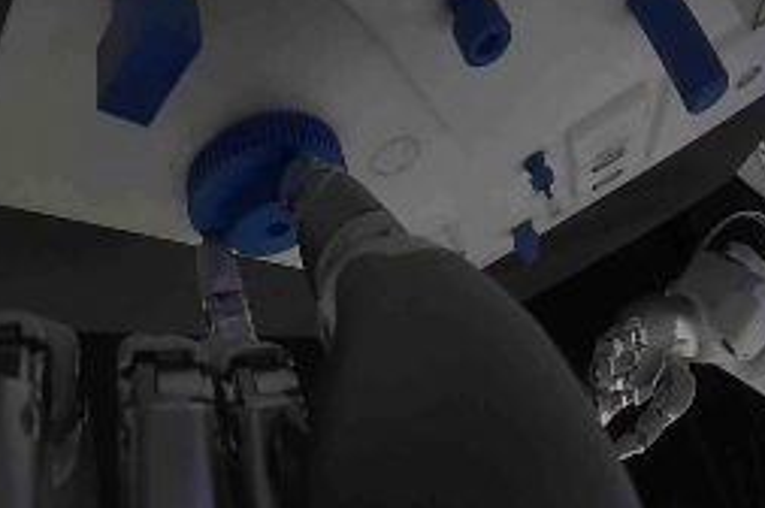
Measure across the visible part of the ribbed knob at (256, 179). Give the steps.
Physical size ≈ 4.9 cm
Edges: (217, 240), (300, 113)
Size in pixels = √((300 - 217)² + (240 - 113)²) = 152 px
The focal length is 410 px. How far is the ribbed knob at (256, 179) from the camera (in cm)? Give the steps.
Depth = focal length × physical size / size in pixels = 410 × 4.9 / 152 = 13.2 cm
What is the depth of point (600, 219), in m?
0.39
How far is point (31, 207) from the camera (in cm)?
11.7
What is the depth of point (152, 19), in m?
0.06
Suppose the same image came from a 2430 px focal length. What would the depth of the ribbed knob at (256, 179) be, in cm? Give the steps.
Depth = focal length × physical size / size in pixels = 2430 × 4.9 / 152 = 78.3 cm
